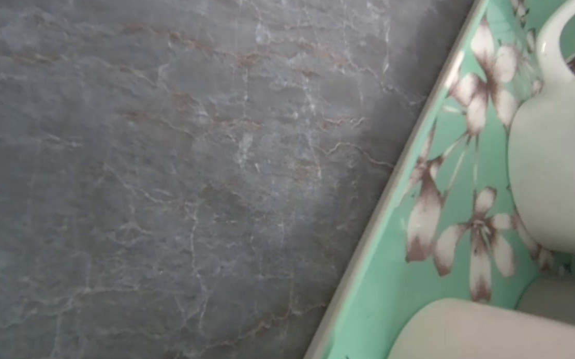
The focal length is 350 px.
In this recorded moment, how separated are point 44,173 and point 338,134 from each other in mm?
92

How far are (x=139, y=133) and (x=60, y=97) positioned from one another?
0.021 metres

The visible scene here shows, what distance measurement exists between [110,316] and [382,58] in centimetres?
12.9

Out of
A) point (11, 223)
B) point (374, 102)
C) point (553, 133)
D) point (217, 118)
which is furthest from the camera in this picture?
point (553, 133)

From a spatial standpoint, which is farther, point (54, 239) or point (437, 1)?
point (437, 1)

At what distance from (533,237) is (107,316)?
0.198 meters

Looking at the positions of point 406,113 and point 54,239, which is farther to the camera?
point 406,113

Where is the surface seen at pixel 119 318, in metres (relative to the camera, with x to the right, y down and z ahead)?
(-0.043, 0.034, 0.087)

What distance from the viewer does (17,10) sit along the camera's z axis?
0.082 meters

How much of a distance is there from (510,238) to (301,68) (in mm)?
132

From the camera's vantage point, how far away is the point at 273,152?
115 millimetres

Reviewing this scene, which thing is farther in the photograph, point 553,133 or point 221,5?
point 553,133

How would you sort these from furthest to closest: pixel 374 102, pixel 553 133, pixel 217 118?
pixel 553 133 > pixel 374 102 > pixel 217 118

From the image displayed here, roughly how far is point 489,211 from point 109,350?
16.4cm

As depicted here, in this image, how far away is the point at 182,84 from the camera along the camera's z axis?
10.2cm

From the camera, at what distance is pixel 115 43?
94 millimetres

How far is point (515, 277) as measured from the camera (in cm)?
17.4

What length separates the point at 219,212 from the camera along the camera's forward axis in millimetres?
103

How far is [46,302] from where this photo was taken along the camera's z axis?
80 millimetres

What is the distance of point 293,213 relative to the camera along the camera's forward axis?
0.116m

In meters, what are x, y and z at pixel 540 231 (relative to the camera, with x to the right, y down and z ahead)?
(0.126, 0.024, 0.179)

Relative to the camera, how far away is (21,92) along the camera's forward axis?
0.268 ft

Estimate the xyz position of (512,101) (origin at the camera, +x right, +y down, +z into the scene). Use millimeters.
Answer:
(117, -38, 188)
